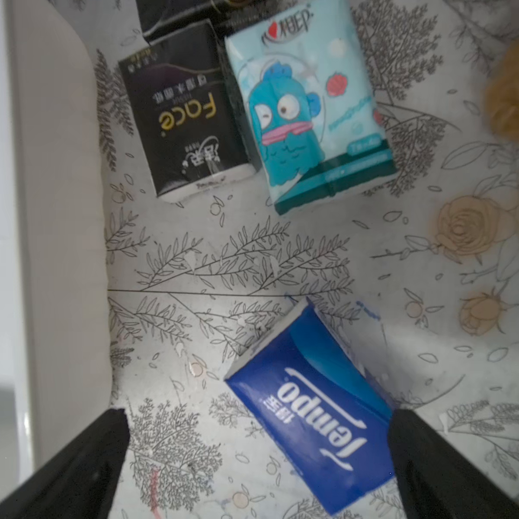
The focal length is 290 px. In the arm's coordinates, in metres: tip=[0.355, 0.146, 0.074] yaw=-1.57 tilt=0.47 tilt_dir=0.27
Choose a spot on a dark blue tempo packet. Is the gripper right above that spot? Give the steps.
Dark blue tempo packet: pixel (295, 379)
Where the gripper would land: (270, 381)
Gap right in the picture ≈ 0.011 m
Gap up in the picture ≈ 0.002 m
Picture right, in the arm's axes = (cos(yaw), sin(yaw)) = (cos(-1.57), sin(-1.57)) = (0.001, -1.000)
Picture up, in the arm's axes = (-sin(yaw), cos(yaw)) = (1.000, 0.001)
Move = gap right × picture right + gap up × picture up = 0.011 × (0.001, -1.000) + 0.002 × (1.000, 0.001) = (0.002, -0.011) m
New position = tip + move = (0.355, 0.146) + (0.002, -0.011) = (0.357, 0.135) m
Length of the move = √(0.002² + (-0.011)²) = 0.011 m
Lined up (within 0.02 m)? 0.011 < 0.02, so yes
